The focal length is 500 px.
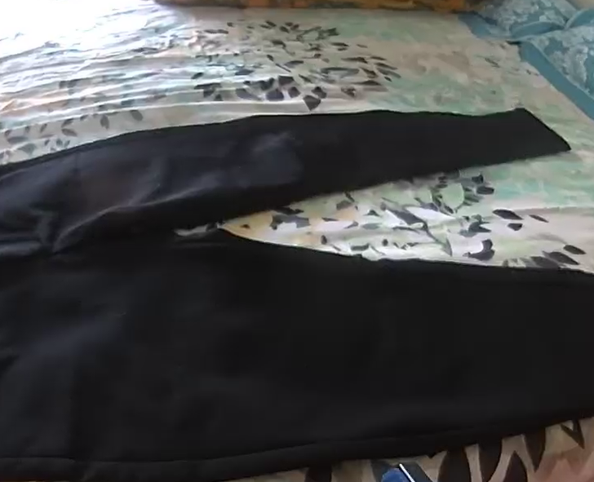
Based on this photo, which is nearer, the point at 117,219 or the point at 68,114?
the point at 117,219

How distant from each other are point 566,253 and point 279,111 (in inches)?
16.50

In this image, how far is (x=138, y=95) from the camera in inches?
27.76

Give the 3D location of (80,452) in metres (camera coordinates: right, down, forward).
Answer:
(-0.129, 0.129, 0.268)

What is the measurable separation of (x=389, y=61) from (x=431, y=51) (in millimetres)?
136

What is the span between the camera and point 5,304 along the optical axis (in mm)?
359

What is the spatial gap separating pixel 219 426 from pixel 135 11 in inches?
43.48

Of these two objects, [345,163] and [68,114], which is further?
[68,114]

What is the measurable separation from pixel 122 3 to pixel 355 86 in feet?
2.408

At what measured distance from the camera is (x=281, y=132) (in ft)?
2.076

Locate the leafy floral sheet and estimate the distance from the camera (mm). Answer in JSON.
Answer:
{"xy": [175, 59], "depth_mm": 840}

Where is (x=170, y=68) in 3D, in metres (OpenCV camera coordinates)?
(-0.198, -0.299, 0.806)

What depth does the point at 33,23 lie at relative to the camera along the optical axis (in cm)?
107.5

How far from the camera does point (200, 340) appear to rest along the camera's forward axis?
350mm

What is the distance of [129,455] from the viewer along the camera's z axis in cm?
27.3

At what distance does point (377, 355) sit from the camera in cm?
36.4

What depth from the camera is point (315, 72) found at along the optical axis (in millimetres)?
844

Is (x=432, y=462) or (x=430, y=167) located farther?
(x=430, y=167)

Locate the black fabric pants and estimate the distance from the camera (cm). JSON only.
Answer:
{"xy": [93, 336], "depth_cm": 33.9}
